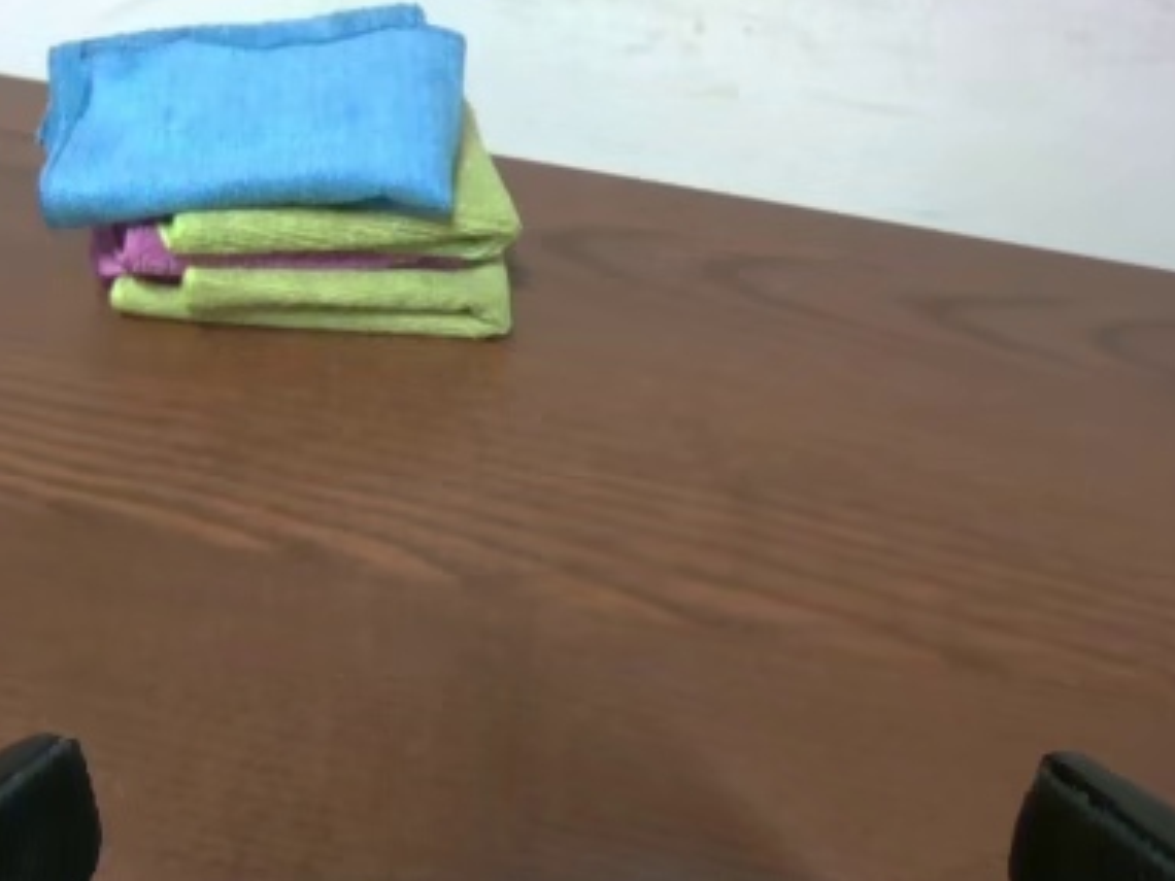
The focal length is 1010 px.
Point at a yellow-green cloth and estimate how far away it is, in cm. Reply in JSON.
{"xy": [394, 301], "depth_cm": 42.9}
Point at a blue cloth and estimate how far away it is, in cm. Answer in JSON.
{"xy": [282, 112], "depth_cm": 40.8}
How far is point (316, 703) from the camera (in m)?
0.286
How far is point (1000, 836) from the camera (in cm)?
28.0
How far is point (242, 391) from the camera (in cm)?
39.7
